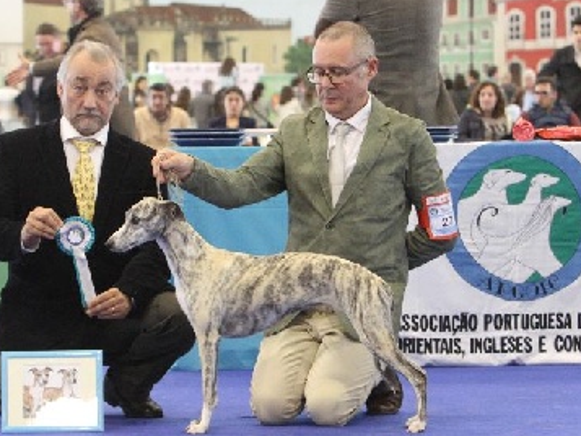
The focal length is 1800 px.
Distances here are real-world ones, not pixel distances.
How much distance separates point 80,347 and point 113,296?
0.31 metres

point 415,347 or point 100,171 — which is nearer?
point 100,171

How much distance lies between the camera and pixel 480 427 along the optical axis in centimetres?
487

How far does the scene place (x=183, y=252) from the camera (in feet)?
15.4

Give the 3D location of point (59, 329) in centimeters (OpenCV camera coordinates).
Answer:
(-64, 31, 500)

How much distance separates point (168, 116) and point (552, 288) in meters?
6.29

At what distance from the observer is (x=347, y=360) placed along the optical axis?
4958 millimetres

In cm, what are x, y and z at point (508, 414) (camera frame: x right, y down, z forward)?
(62, 56, 516)

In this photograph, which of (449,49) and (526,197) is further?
(449,49)

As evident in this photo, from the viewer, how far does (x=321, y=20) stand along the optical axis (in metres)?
6.21

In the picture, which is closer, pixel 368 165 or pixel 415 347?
pixel 368 165

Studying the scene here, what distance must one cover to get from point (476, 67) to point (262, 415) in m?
17.1

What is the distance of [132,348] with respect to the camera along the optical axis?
16.5 feet

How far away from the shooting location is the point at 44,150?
495cm

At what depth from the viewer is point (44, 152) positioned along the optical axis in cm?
494

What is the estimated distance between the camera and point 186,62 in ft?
73.5

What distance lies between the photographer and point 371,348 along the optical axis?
471cm

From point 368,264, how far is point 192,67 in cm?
1558

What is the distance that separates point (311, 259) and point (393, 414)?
0.67m

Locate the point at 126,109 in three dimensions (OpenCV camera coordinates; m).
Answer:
(-0.71, -0.47, 7.74)

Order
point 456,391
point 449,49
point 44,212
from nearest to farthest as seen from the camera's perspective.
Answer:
point 44,212 → point 456,391 → point 449,49

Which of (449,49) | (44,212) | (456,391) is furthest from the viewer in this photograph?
(449,49)

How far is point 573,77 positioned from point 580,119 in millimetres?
279
